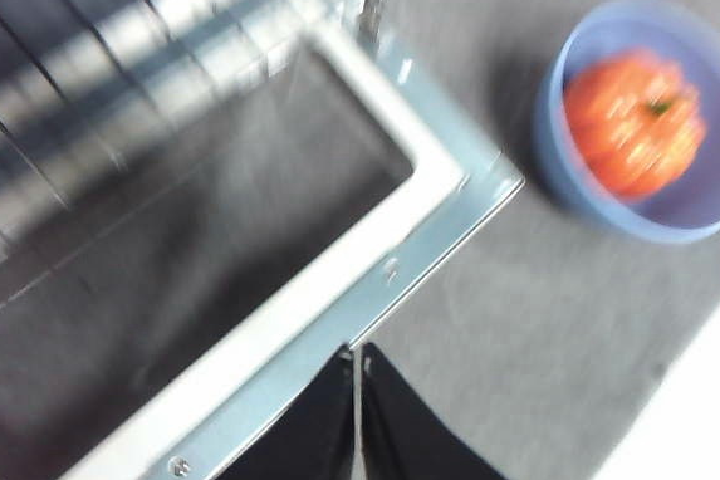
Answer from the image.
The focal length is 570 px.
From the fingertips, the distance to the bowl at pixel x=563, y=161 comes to 216 mm.
